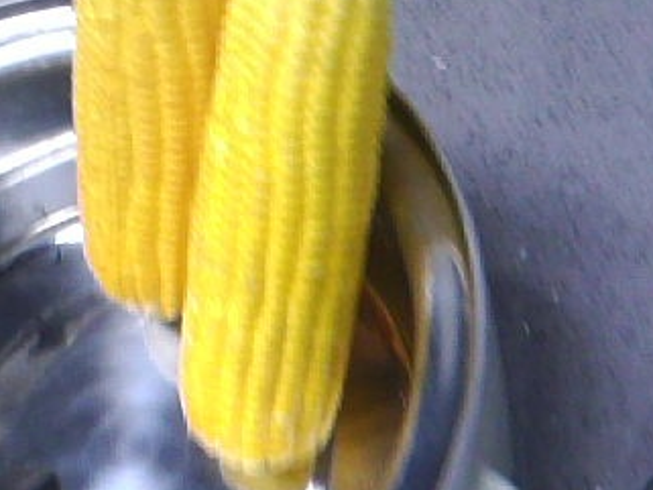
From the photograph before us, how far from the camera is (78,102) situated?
289 mm

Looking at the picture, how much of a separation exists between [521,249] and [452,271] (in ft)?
0.51

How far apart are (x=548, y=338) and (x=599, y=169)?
0.08 metres

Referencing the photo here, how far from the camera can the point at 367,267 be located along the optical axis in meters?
0.29

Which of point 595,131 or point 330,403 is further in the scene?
point 595,131

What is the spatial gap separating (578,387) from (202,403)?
0.492 ft

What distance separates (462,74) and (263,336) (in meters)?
0.23

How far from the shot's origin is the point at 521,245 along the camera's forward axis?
16.01 inches

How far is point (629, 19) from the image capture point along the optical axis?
461 mm

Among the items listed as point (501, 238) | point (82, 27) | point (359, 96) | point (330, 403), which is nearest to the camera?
point (359, 96)

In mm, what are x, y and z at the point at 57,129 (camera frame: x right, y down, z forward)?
(-90, -39, 345)

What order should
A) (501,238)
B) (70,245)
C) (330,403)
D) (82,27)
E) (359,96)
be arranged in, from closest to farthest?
(359,96) → (82,27) → (330,403) → (70,245) → (501,238)

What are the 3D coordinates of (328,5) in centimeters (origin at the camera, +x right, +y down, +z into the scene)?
(0.1, -5.5, 23.7)

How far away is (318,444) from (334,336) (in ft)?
0.14

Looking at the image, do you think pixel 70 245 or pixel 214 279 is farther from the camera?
pixel 70 245

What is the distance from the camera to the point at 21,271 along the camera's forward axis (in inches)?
14.57

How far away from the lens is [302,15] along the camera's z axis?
23.7 centimetres

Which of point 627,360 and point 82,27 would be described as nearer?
point 82,27

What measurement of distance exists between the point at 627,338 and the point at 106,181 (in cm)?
20.3

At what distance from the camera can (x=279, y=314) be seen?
26.9cm

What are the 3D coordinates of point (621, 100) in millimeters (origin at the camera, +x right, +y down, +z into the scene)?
(127, -62, 438)

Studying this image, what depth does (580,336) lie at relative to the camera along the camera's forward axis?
1.252ft

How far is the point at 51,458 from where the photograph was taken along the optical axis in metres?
0.35
